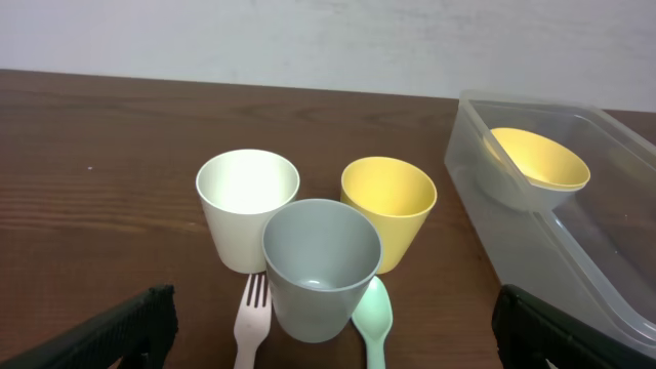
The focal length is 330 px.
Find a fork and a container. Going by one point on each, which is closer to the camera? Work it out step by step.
Fork: at (253, 314), depth ~ 25.2 cm
Container: at (570, 249), depth ~ 21.6 cm
Comparison: 21.6 < 25.2
Closer: container
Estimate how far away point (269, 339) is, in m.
0.24
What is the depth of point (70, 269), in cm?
26.5
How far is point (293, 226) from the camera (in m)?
0.24
